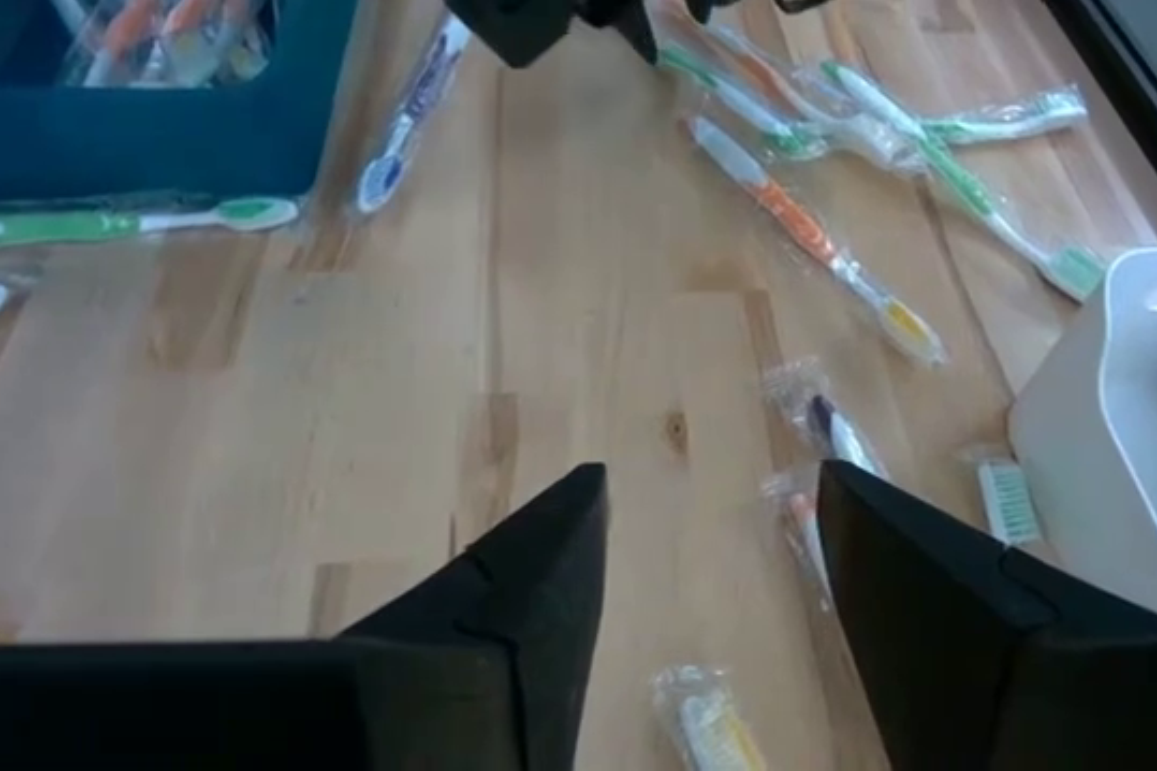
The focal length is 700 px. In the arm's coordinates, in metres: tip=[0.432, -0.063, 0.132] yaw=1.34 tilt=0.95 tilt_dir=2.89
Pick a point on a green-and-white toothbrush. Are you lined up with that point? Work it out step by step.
Green-and-white toothbrush: pixel (1067, 267)
Spot straight below the gripper: (681, 677)
Offset right in the image ≈ 0.181 m
Offset up in the image ≈ 0.178 m
Image right, in the arm's axes = (cos(yaw), sin(yaw)) = (cos(1.34), sin(1.34)) = (0.229, 0.973)
Image up, in the arm's axes = (-sin(yaw), cos(yaw)) = (-0.973, 0.229)
Move = offset right × image right + offset up × image up = 0.181 × (0.229, 0.973) + 0.178 × (-0.973, 0.229) = (-0.132, 0.217) m
Goal = tip + move = (0.432, -0.063) + (-0.132, 0.217) = (0.300, 0.154) m
Length of the move = √((-0.132)² + 0.217²) = 0.254 m
Lined up (within 0.02 m)? 0.254 ≥ 0.02, so no
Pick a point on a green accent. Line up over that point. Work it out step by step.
Green accent: pixel (28, 226)
Spot straight below the gripper: (681, 677)
Offset right in the image ≈ -0.274 m
Offset up in the image ≈ 0.169 m
Image right, in the arm's axes = (cos(yaw), sin(yaw)) = (cos(1.34), sin(1.34)) = (0.229, 0.973)
Image up, in the arm's axes = (-sin(yaw), cos(yaw)) = (-0.973, 0.229)
Move = offset right × image right + offset up × image up = -0.274 × (0.229, 0.973) + 0.169 × (-0.973, 0.229) = (-0.227, -0.228) m
Goal = tip + move = (0.432, -0.063) + (-0.227, -0.228) = (0.205, -0.291) m
Length of the move = √((-0.227)² + (-0.228)²) = 0.322 m
Already lined up (within 0.02 m)? 0.322 ≥ 0.02, so no
